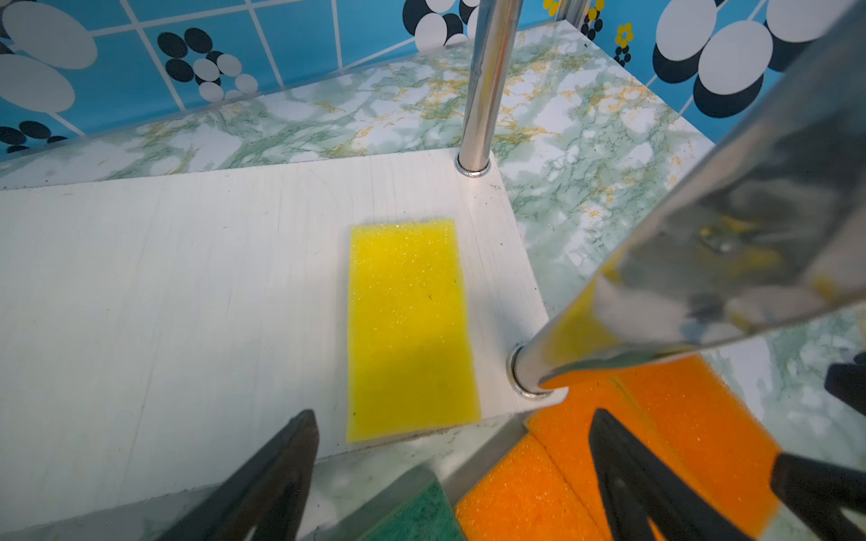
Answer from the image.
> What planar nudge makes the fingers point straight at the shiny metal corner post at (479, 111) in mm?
22 mm right and 74 mm up
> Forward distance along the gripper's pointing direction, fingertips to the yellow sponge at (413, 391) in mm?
47 mm
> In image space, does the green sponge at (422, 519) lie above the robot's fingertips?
no
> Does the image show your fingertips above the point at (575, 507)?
yes
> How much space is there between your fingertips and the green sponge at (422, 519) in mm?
132 mm
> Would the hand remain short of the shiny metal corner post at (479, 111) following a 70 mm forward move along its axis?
yes
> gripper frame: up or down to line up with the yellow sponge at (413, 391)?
down
